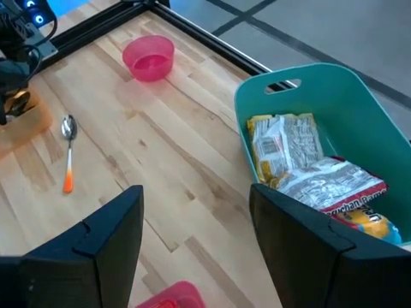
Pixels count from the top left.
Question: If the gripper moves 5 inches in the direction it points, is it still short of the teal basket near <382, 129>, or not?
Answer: yes

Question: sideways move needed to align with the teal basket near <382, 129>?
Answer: 10.7 inches to the right

